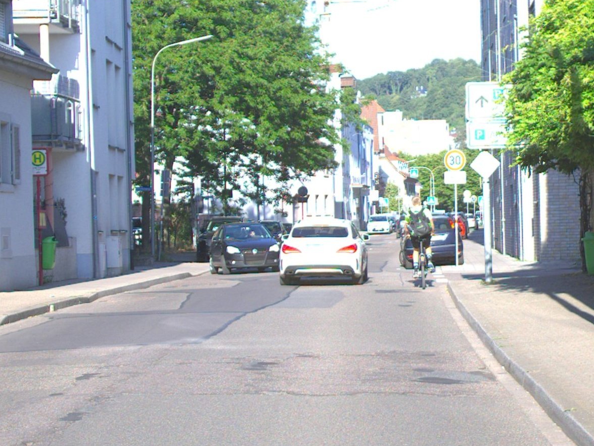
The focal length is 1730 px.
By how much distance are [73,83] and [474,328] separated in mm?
20196

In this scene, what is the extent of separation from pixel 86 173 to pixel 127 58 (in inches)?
233

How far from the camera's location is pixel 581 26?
98.1ft

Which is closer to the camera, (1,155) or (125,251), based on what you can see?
(1,155)

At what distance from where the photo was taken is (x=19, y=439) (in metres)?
12.4

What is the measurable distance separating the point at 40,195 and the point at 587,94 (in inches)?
703

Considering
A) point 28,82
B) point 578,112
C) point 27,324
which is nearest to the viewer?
point 578,112

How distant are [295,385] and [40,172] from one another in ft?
74.2

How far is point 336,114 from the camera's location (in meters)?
79.1

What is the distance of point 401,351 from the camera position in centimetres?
1984

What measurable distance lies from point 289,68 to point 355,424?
59.2m

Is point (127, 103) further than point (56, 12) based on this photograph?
Yes

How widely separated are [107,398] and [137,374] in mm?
2100

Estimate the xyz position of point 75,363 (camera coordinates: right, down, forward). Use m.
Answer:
(-2.44, 1.54, 19.20)

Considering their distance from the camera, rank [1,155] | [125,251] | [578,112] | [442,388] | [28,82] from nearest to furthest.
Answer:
[442,388] < [578,112] < [1,155] < [28,82] < [125,251]

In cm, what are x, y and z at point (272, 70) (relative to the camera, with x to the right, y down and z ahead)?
(-104, -629, 7226)

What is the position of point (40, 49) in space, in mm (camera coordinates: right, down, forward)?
(-5637, -3783, 38391)

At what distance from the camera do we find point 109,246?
44.0 meters

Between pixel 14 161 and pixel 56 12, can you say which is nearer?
pixel 14 161

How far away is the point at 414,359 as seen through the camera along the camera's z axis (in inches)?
737

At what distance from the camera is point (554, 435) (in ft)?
40.6

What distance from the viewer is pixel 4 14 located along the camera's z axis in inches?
1372

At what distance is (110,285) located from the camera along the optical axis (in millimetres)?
39693
